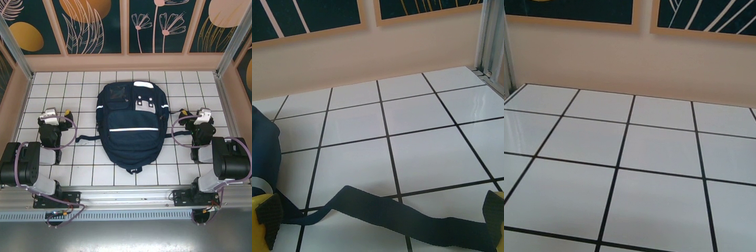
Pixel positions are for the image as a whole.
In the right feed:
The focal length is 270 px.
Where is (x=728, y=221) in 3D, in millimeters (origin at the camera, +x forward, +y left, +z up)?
(253, -95, -91)

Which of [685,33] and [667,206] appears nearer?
[667,206]

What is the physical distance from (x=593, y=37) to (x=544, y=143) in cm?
21.3

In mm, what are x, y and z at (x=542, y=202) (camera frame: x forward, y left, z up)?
(258, 86, -76)

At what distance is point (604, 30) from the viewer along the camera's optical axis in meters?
0.451

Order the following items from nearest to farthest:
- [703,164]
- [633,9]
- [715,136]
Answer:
[703,164] → [715,136] → [633,9]

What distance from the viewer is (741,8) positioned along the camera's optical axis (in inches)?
16.43

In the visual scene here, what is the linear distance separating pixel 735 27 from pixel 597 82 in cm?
24.7

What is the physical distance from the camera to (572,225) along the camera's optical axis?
23.9 centimetres

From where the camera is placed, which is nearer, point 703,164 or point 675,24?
point 703,164

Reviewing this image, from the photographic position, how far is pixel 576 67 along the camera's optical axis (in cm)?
48.4

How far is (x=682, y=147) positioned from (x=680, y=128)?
4.7 centimetres

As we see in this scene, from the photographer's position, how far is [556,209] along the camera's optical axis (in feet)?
0.830

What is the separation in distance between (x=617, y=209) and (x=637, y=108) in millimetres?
213

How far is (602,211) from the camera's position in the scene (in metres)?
0.254

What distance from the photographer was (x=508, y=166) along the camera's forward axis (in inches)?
11.81

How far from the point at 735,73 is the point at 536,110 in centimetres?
33.4

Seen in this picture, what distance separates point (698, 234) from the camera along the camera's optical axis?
0.783 ft

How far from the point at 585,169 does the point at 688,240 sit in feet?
0.450

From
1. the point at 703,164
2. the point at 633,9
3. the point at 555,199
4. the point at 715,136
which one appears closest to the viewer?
the point at 555,199

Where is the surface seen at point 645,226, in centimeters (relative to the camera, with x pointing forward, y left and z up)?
(24.2, -1.4, -9.3)

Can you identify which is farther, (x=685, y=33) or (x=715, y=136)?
(x=685, y=33)

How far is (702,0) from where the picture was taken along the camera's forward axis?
1.373 feet
